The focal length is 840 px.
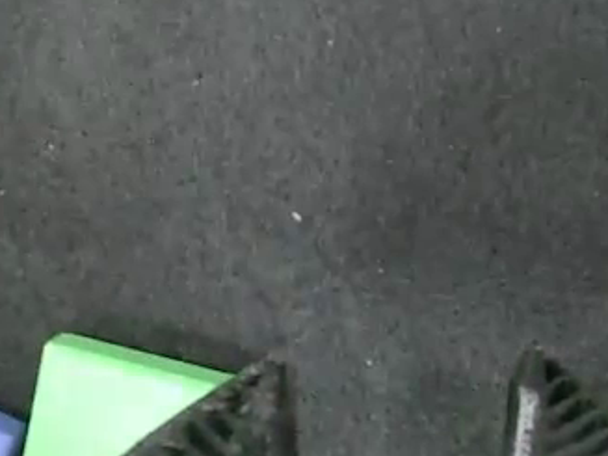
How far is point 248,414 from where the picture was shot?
0.372 ft

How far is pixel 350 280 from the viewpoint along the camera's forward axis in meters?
0.14

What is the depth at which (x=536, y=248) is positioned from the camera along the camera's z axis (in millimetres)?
139

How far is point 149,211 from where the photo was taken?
5.80 inches

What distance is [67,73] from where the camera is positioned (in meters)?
0.15

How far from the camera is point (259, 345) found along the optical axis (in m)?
0.15

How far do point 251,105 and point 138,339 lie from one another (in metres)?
0.05

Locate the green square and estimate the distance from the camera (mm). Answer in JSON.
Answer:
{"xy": [110, 419], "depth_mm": 143}

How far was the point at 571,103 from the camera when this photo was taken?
0.14 metres

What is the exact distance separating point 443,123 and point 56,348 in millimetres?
74

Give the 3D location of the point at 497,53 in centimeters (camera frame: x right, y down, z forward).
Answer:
(3.1, -2.8, 13.7)

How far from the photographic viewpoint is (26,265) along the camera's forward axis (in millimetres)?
152

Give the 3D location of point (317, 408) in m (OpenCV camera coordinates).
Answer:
(0.002, 0.032, 0.147)

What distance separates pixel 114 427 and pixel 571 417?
76mm
